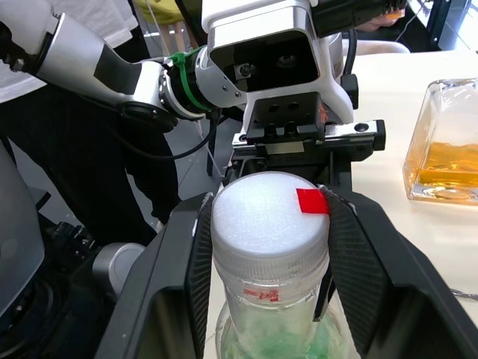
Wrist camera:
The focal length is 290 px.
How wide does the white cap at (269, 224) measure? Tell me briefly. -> It measures about 3.5 centimeters.
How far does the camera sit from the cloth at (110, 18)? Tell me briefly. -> 58.8 centimeters or so.
